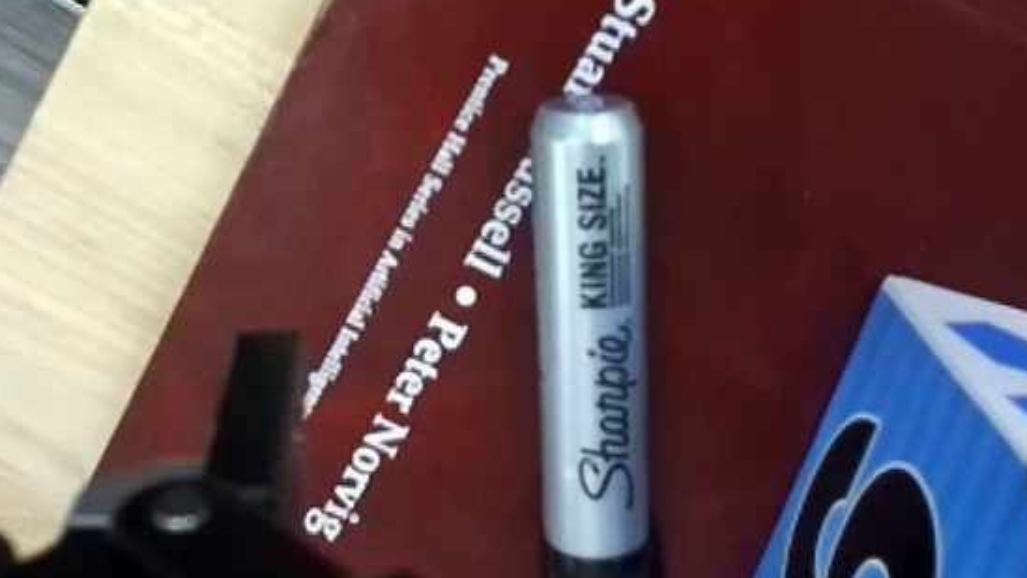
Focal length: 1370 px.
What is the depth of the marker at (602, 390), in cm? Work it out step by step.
Real span ≈ 2.0 cm
Endpoints: (541, 393), (644, 389)
Span in pixels = √((644 - 541)² + (393 - 389)²) = 103 px
Depth = focal length × real span / span in pixels = 1370 × 2.0 / 103 = 26.6 cm
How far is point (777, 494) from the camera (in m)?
0.286
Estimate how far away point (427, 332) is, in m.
0.279
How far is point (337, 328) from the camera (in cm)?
27.9
